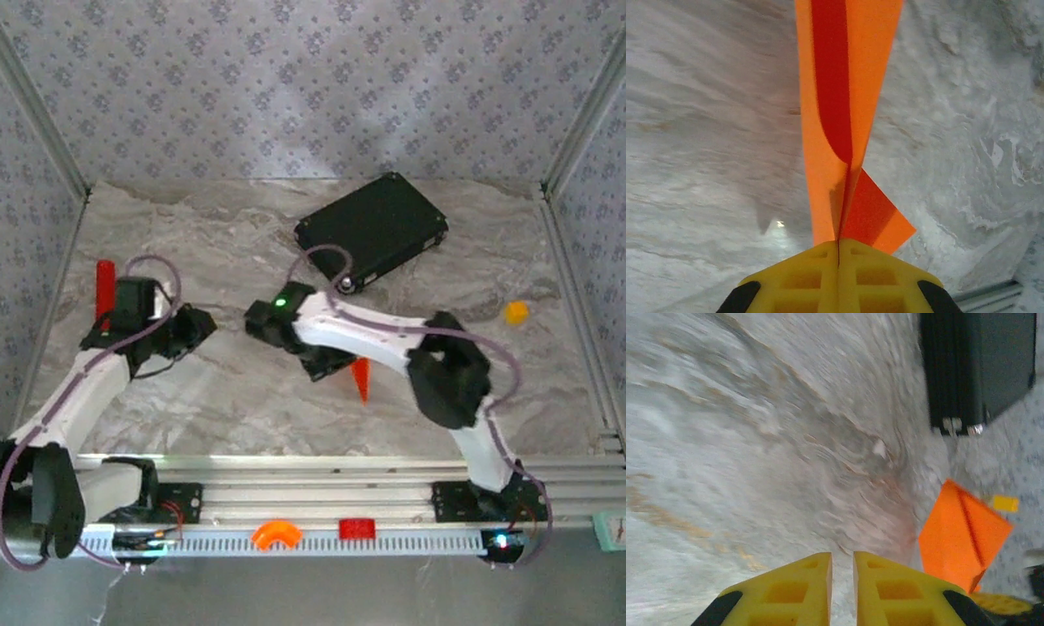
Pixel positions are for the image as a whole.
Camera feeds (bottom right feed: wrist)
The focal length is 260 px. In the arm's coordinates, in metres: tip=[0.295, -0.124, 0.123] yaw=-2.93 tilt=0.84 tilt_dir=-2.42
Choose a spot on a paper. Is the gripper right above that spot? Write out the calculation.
Paper: pixel (962, 538)
Going straight down, the gripper lands at: (727, 513)
Error right in the image ≈ 0.212 m
Error up in the image ≈ -0.050 m
Image right, in the arm's axes = (cos(yaw), sin(yaw)) = (cos(-2.93), sin(-2.93)) = (-0.978, -0.210)
Image up, in the arm's axes = (-sin(yaw), cos(yaw)) = (0.210, -0.978)
Move = error right × image right + error up × image up = 0.212 × (-0.978, -0.210) + (-0.050) × (0.210, -0.978) = (-0.218, 0.004) m
Target = tip + move = (0.295, -0.124) + (-0.218, 0.004) = (0.077, -0.120) m
Length of the move = √((-0.218)² + 0.004²) = 0.218 m
Lined up (within 0.02 m)? 0.218 ≥ 0.02, so no
